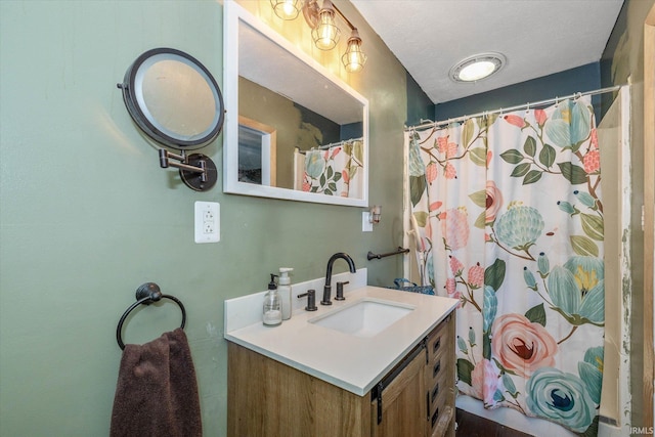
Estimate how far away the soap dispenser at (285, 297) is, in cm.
100.2
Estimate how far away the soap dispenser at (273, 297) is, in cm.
95.6
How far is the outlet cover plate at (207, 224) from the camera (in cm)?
84.2
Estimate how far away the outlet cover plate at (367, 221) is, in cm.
158.9
